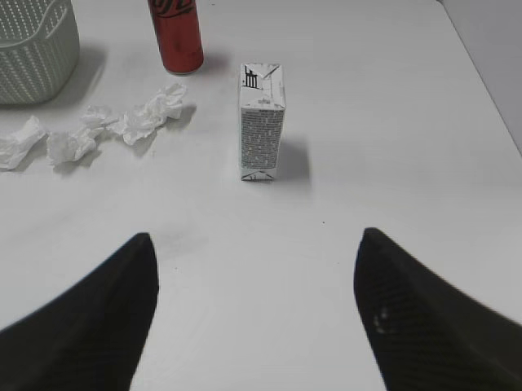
Operator: What is the separation between the fingertips and the basket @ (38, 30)?
Robot: 42.6 centimetres
